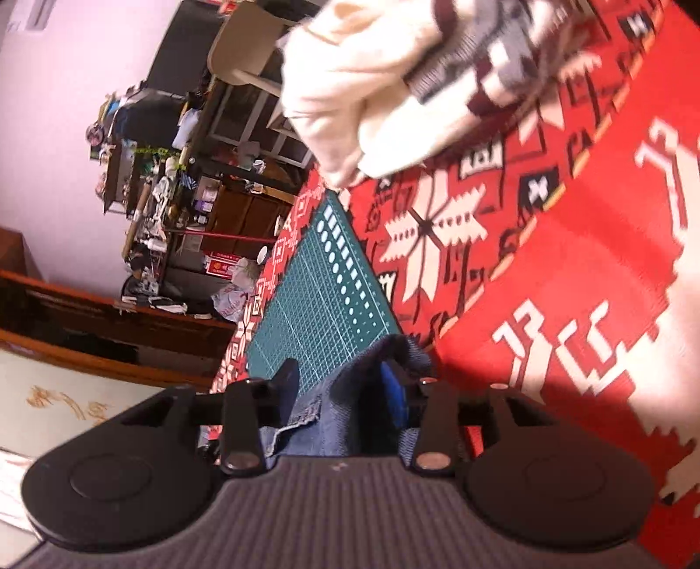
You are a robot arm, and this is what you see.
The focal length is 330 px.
The distance from the camera to the spot at <105, 212> is 1.8 meters.
Of the spot at <128, 267> and the spot at <93, 93>, the more distant from the viewpoint is the spot at <128, 267>.
From where the picture was taken, the spot at <265, 152> is about 1.8 meters away.
The picture puts the spot at <126, 323> at a depth of 2.4 meters.
The camera is separated from the spot at <200, 340> by 2.9 meters.
